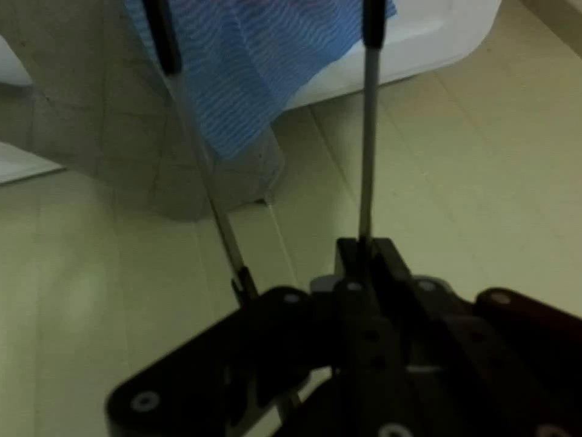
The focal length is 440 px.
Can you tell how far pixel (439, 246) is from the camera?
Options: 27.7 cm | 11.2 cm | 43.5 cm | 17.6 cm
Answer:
43.5 cm
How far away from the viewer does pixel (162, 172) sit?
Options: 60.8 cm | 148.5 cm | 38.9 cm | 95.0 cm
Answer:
38.9 cm
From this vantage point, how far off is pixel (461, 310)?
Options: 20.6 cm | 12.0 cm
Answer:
12.0 cm
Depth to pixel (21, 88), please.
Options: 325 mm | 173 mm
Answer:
325 mm
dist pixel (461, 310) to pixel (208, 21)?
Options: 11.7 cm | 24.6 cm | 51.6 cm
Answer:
24.6 cm
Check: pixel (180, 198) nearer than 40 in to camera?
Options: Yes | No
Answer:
Yes
